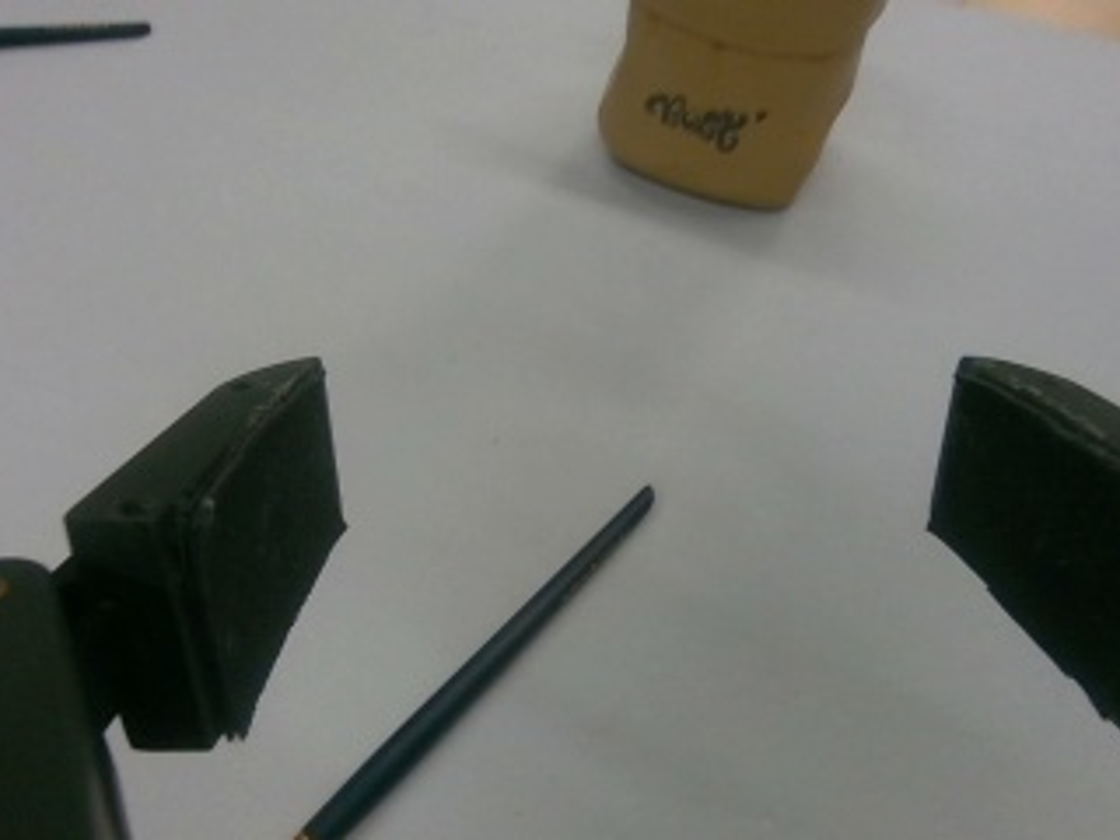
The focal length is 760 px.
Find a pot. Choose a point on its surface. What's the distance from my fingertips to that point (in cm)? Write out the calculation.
Where the fingertips would meet: pixel (643, 464), depth ≈ 11.2 cm
Pot: pixel (736, 92), depth ≈ 22.9 cm
Ahead = object depth - fingertip depth = 22.9 - 11.2 = 11.7 cm
Right of the fingertips ≈ 3.7 cm
Down from the fingertips ≈ -10.5 cm
Straight-line distance = √(ahead² + right² + down²) = √(11.7² + 3.7² + (-10.5)²) = 16.2 cm
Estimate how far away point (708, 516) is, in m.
0.198
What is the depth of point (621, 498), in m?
0.201
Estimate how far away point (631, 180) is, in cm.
27.4
